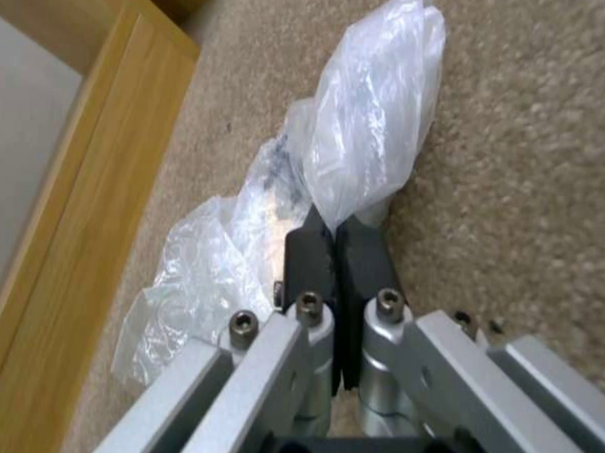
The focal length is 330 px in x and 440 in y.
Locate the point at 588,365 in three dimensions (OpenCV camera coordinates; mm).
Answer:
(71, 26, 82)

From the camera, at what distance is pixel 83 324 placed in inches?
13.36

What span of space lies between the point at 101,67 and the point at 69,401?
0.264m

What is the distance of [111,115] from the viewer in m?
0.348

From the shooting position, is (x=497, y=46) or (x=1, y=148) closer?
(x=497, y=46)

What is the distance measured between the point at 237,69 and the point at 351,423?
248 mm

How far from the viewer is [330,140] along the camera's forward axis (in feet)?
0.395

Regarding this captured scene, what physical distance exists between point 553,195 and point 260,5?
27.2 centimetres

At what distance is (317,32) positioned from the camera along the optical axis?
21.1 cm

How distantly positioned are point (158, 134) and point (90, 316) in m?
0.166

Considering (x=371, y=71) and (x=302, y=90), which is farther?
(x=302, y=90)

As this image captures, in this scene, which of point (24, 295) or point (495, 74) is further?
point (24, 295)

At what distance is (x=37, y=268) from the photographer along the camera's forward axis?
1.028 feet

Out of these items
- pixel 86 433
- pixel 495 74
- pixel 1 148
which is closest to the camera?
pixel 495 74

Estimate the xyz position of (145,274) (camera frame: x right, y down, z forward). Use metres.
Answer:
(-0.153, 0.035, 0.315)

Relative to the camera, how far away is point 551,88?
103mm

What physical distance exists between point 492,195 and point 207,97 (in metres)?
0.289

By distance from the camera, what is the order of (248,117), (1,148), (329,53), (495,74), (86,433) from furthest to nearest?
(1,148) > (86,433) > (248,117) > (329,53) > (495,74)

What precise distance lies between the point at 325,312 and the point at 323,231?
0.031 m

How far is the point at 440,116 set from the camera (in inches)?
5.05

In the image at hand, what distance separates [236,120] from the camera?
0.864 feet

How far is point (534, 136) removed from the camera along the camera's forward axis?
0.334 ft

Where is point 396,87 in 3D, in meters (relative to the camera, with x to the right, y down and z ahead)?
(0.033, -0.037, 0.116)
